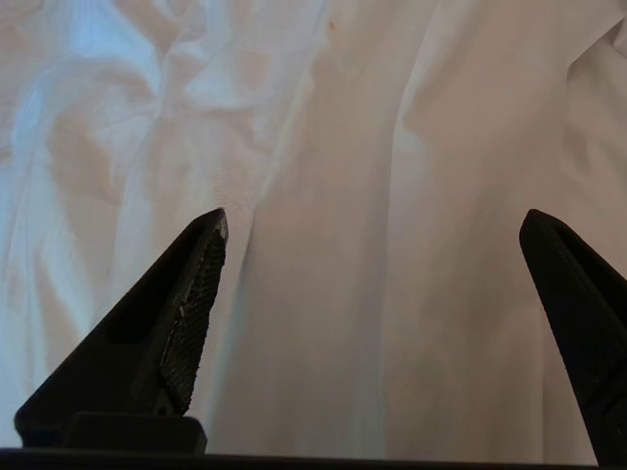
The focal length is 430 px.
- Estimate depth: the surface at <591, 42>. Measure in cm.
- roughly 22.3cm
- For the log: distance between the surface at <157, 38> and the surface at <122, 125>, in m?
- roughly 0.104m
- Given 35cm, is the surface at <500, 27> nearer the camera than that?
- yes
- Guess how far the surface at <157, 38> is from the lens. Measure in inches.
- roughly 15.1in
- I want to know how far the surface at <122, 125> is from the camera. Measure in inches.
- roughly 13.0in
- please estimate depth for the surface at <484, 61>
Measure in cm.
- roughly 15.3cm
